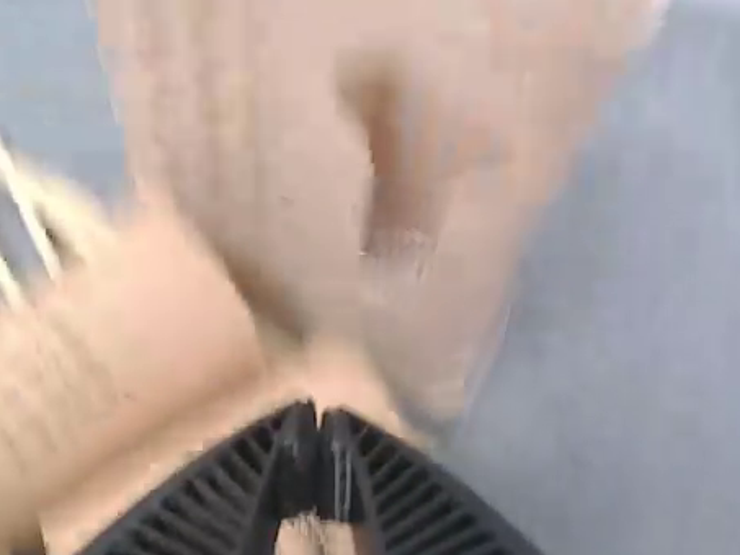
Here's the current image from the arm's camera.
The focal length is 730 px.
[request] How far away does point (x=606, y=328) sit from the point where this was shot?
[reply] 307 millimetres
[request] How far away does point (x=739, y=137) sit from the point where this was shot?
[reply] 388 millimetres
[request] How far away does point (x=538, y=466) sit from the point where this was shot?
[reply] 269 millimetres
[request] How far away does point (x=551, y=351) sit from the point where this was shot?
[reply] 297 millimetres
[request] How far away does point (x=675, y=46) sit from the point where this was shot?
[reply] 425 millimetres
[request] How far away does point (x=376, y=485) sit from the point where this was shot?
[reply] 107 millimetres
